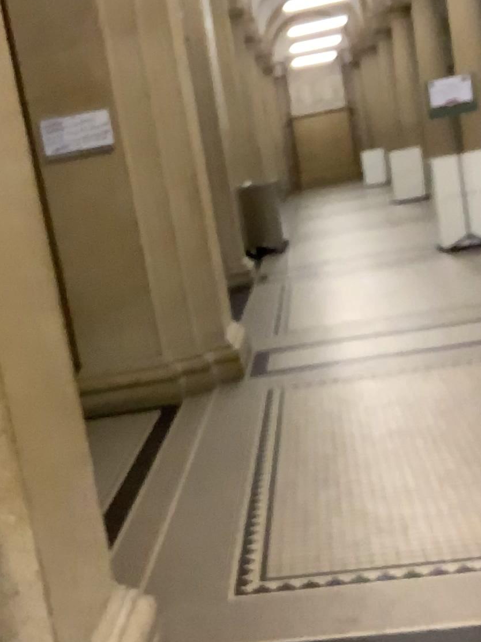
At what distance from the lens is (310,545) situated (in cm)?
331

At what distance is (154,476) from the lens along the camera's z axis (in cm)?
433

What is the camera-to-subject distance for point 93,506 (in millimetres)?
2606

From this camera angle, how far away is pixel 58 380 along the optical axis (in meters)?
2.35

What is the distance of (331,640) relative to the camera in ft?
8.69

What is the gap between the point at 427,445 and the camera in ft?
13.6

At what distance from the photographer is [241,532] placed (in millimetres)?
3526

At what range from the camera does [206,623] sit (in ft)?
9.37

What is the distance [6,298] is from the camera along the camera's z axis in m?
2.10
